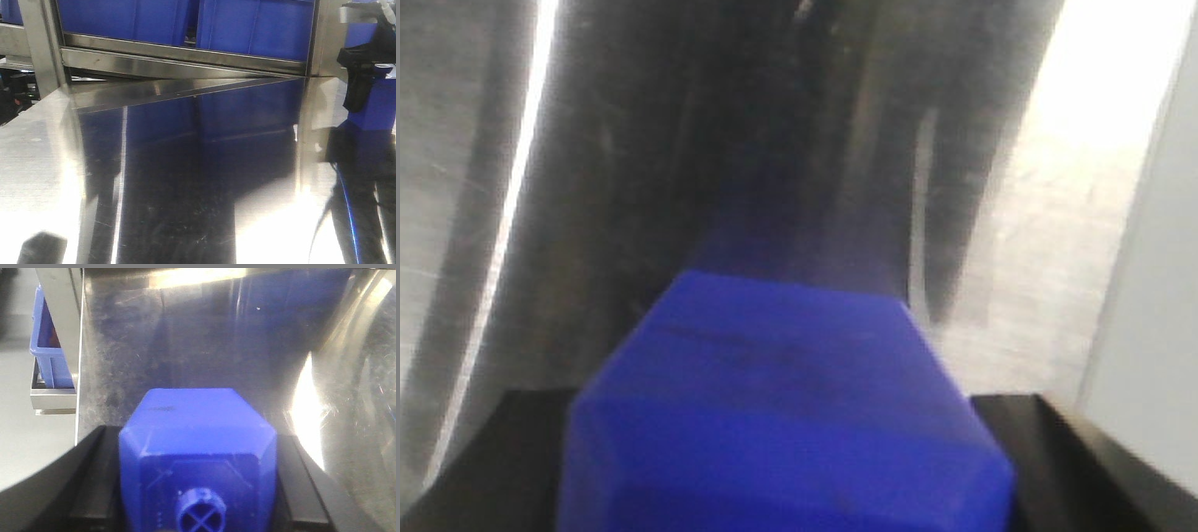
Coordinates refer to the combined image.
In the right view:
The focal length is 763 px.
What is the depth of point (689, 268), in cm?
13.6
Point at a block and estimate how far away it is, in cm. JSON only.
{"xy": [786, 392], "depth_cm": 8.1}
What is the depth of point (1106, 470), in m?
0.084
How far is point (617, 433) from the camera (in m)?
0.071
